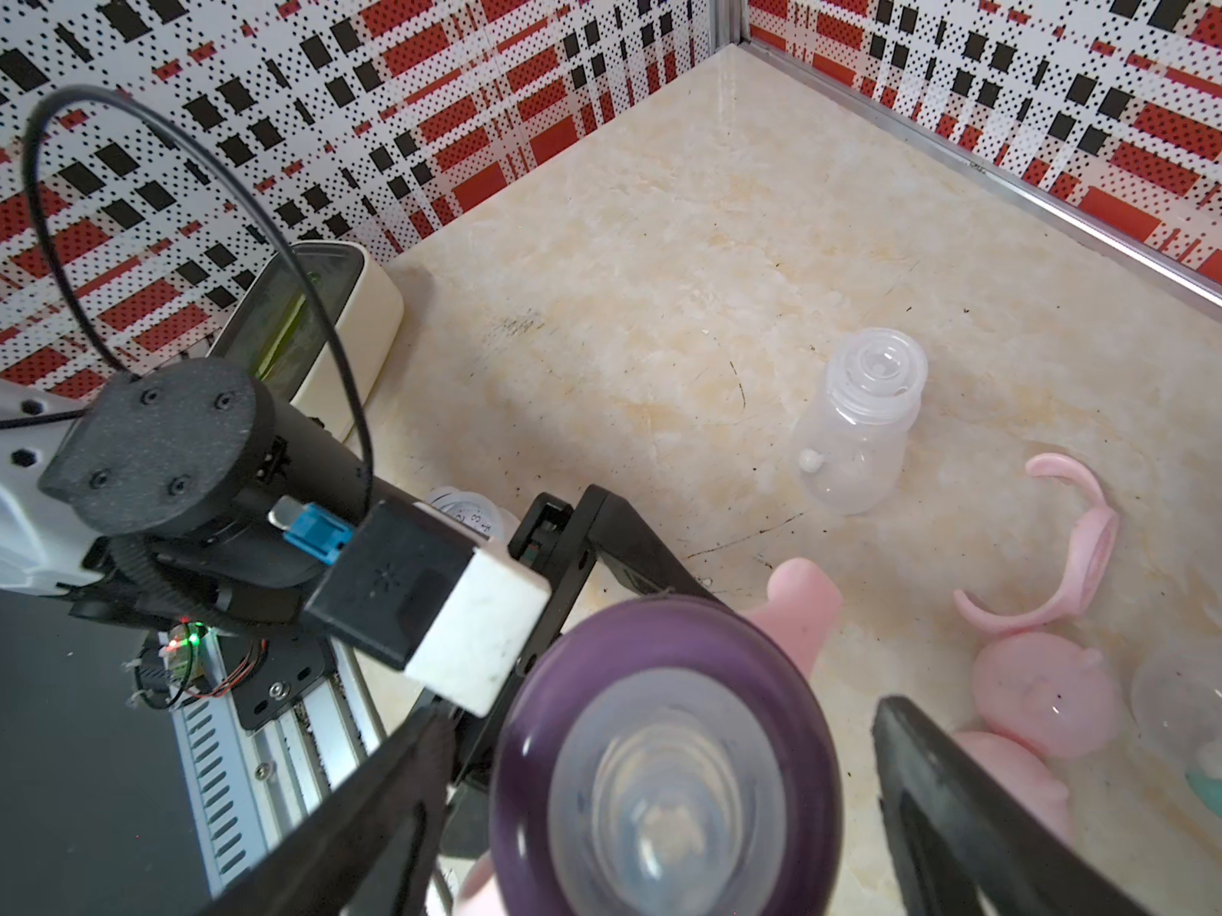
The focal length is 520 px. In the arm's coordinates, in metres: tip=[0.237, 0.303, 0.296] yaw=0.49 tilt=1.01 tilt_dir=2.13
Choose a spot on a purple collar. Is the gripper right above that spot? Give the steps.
Purple collar: at (670, 629)
Going straight down, the gripper lands at: (659, 747)
Offset right in the picture ≈ 0.003 m
Offset up in the picture ≈ 0.019 m
Picture right, in the arm's axes = (cos(yaw), sin(yaw)) = (cos(0.49), sin(0.49)) = (0.882, 0.471)
Picture up, in the arm's axes = (-sin(yaw), cos(yaw)) = (-0.471, 0.882)
Move = offset right × picture right + offset up × picture up = 0.003 × (0.882, 0.471) + 0.019 × (-0.471, 0.882) = (-0.006, 0.018) m
Target = tip + move = (0.237, 0.303) + (-0.006, 0.018) = (0.231, 0.321) m
Distance to move = √((-0.006)² + 0.018²) = 0.019 m
Lined up (within 0.02 m)? 0.019 < 0.02, so yes
